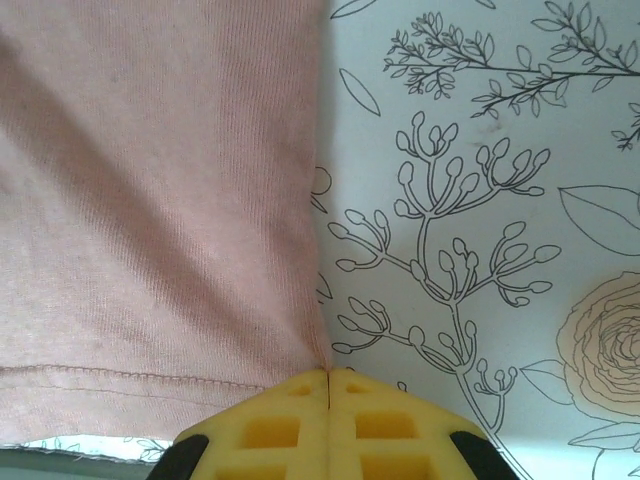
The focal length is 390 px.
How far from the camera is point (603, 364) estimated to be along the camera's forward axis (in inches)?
3.79

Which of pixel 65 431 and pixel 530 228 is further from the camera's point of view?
pixel 65 431

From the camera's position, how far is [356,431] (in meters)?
0.065

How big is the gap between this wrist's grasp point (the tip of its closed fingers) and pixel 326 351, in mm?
10

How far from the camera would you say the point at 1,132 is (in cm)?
9.8

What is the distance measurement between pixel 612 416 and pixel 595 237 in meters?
0.047

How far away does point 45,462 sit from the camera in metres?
0.127

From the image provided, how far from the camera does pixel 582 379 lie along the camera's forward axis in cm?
9.8

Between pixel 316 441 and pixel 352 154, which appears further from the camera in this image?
pixel 352 154

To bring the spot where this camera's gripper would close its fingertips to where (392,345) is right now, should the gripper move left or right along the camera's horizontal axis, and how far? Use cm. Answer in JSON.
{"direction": "right", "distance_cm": 1.7}

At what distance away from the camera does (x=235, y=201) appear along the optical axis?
94 mm

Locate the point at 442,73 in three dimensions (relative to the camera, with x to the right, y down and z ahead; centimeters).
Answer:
(2.7, -3.8, 8.8)

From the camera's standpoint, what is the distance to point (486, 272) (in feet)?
0.313

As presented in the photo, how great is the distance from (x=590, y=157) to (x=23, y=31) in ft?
0.459

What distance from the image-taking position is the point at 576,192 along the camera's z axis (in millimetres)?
89

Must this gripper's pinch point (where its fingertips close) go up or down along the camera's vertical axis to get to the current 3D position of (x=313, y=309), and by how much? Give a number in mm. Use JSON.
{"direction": "up", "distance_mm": 18}

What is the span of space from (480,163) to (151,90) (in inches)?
3.16

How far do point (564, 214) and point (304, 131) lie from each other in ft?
0.209

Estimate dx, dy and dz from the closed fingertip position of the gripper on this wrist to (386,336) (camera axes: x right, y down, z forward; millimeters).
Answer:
(15, -10, 9)

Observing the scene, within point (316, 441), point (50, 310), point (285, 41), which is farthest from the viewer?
point (50, 310)

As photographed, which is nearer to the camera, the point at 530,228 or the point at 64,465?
the point at 530,228

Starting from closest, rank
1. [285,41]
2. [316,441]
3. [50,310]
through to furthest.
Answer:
[316,441] < [285,41] < [50,310]

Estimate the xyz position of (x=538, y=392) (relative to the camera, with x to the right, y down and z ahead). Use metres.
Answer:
(0.056, 0.039, 0.100)

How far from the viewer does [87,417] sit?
11.6cm

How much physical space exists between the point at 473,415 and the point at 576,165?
6.8 centimetres

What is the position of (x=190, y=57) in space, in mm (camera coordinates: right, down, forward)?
(-31, -42, 90)

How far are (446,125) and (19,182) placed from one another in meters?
0.110
